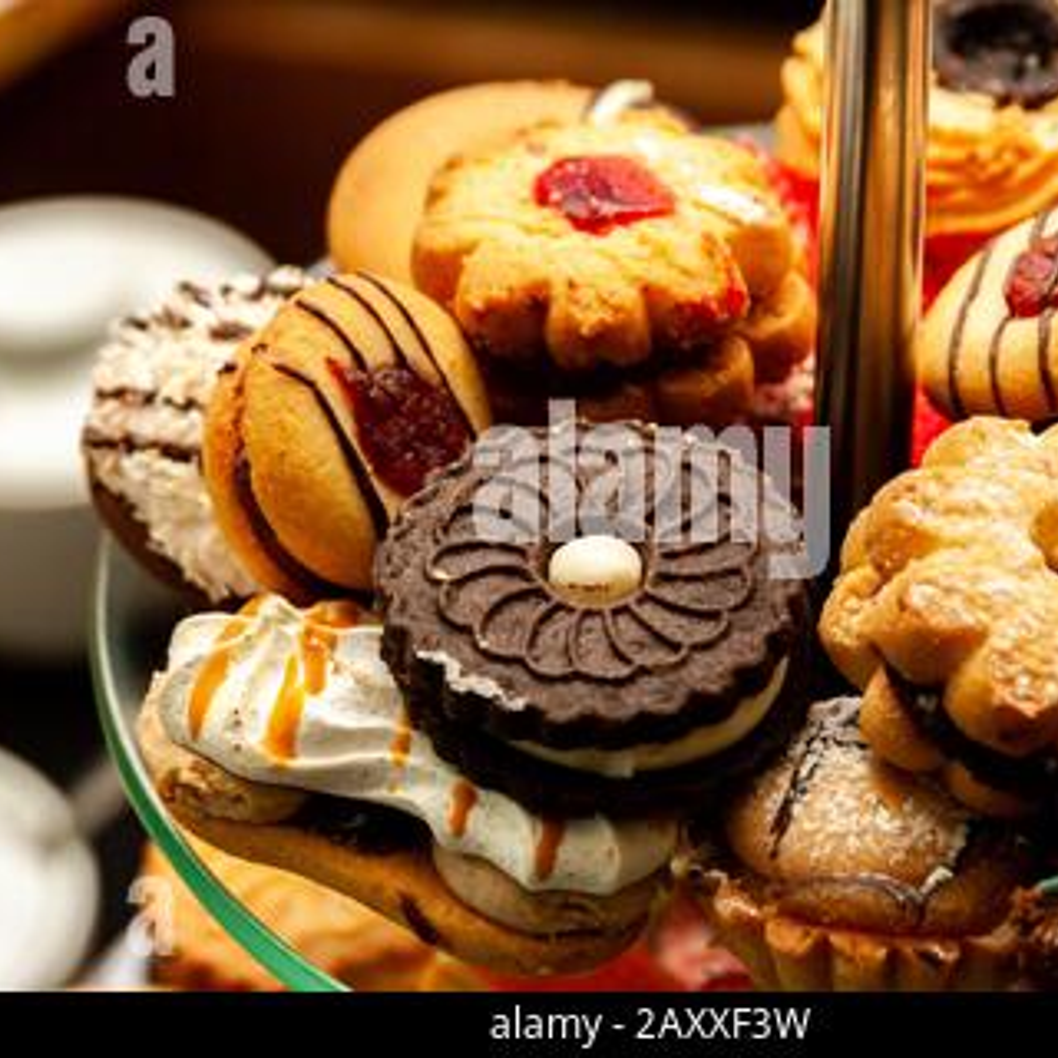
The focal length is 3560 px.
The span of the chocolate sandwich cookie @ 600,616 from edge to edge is 1.9 inches.
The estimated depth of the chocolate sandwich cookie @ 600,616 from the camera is 16.0 inches.
